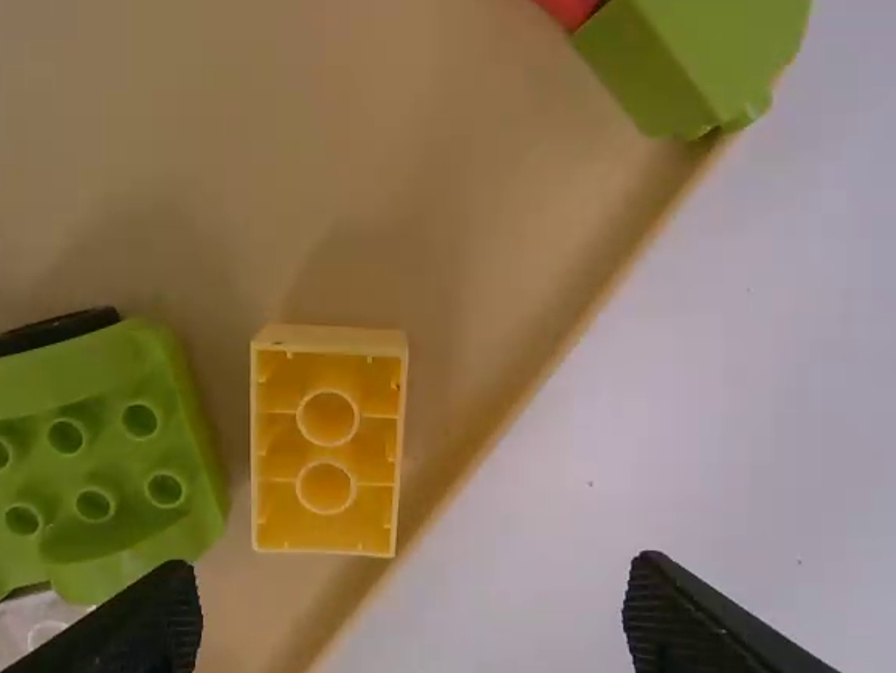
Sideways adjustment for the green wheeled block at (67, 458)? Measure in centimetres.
7.4 centimetres to the left

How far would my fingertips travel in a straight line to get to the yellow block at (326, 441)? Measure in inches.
1.7 inches

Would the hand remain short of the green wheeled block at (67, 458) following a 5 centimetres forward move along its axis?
no

